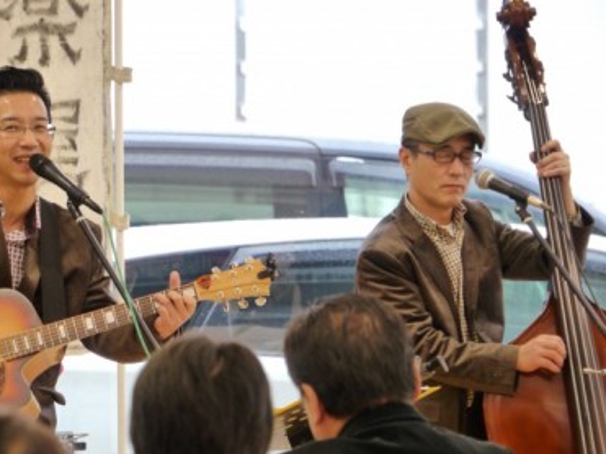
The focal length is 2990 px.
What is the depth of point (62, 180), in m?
7.063
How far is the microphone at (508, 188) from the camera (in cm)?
735.1
